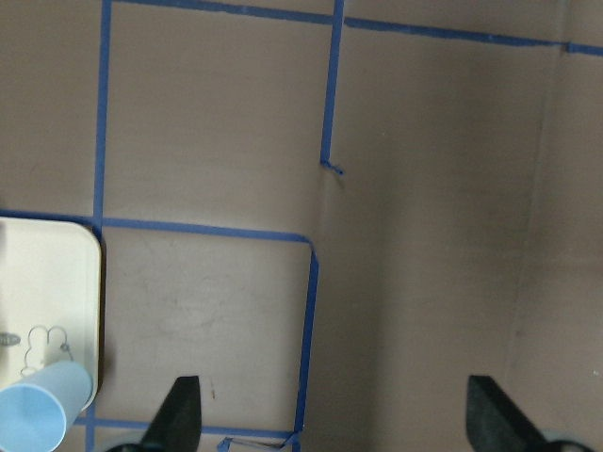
Prompt: The gripper must shift which way to line up with the cream bear-print tray at <49, 258>, left or right?
Response: left

Prompt: how much sideways and how much vertical for the gripper to target the pale blue plastic cup at <40, 405>
[cm]
Response: left 28.4, down 15.6

Prompt: How far is it, along the gripper's heading, from the fingertips to the pale blue plastic cup at <40, 405> (cm)?
Response: 27.3

